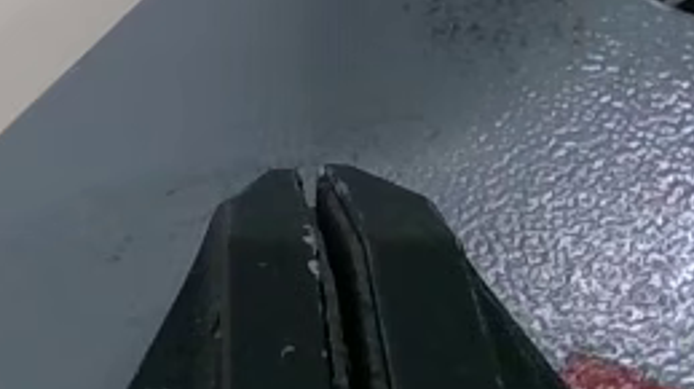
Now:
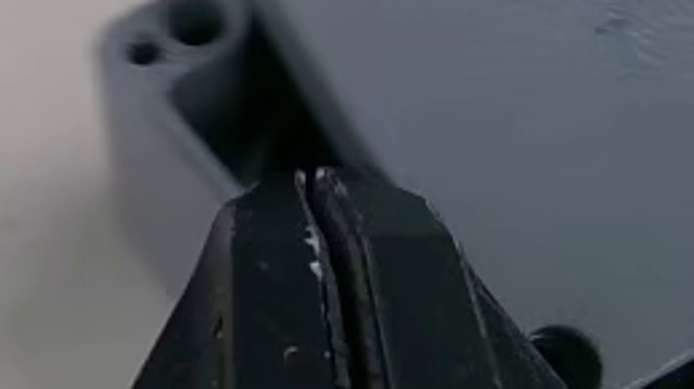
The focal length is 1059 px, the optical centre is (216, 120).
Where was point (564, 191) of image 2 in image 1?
out of view
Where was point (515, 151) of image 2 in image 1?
hidden
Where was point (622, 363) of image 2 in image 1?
out of view
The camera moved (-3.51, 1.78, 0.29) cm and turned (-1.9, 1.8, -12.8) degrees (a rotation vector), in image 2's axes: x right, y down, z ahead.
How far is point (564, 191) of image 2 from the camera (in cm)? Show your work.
Same point in image 1: out of view, so can't triangulate
Depth by eye ~ 9.6 cm
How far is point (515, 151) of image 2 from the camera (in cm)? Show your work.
Same point in image 1: hidden, so can't triangulate
Depth by eye ~ 9.7 cm
